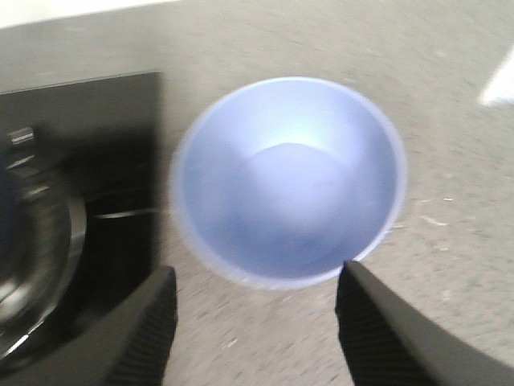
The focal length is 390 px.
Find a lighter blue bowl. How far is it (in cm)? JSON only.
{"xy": [287, 173], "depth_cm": 32.4}
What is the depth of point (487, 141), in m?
0.331
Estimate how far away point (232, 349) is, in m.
0.283
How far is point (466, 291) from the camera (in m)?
0.283
